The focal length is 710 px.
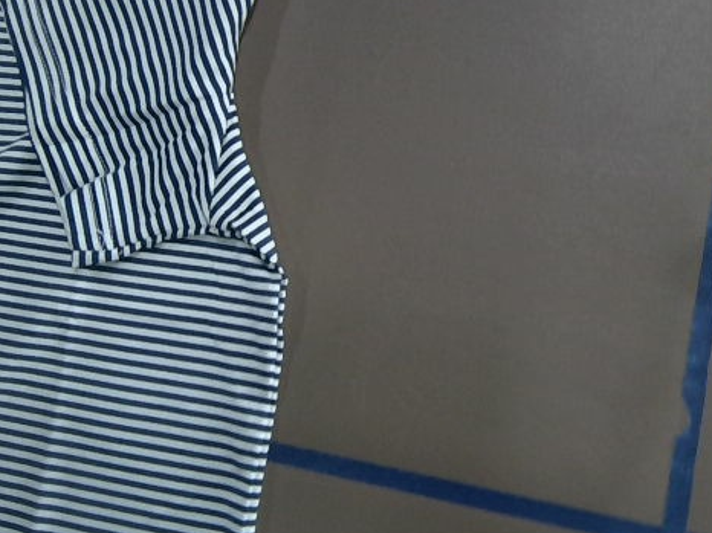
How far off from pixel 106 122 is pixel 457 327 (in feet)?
0.677

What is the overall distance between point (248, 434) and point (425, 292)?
0.349 feet

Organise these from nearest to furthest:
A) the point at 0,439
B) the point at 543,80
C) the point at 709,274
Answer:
the point at 709,274 → the point at 543,80 → the point at 0,439

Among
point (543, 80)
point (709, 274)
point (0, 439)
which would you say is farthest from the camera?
point (0, 439)

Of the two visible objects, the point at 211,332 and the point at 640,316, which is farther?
the point at 211,332

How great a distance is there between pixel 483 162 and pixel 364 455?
15.0cm

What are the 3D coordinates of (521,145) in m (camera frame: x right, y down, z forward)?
(0.080, -0.058, 0.334)

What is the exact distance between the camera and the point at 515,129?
1.099 ft

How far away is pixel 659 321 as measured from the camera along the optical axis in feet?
1.034

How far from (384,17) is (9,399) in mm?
267

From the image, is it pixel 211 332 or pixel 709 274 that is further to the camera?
pixel 211 332

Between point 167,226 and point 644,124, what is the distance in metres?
0.235

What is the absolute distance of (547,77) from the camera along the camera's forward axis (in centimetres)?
33.4

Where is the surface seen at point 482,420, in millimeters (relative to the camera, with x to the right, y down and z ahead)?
(58, 71, 325)

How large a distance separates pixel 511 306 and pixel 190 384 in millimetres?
157

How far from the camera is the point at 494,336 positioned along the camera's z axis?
1.076 feet

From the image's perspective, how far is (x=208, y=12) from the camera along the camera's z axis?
0.356 m

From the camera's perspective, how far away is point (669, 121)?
32.2 centimetres

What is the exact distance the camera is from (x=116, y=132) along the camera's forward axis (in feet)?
1.203

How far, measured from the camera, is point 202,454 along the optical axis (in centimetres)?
34.1

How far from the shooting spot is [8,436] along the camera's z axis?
14.21 inches

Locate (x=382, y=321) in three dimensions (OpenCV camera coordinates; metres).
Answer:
(0.013, 0.026, 0.338)

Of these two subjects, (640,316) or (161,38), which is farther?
(161,38)
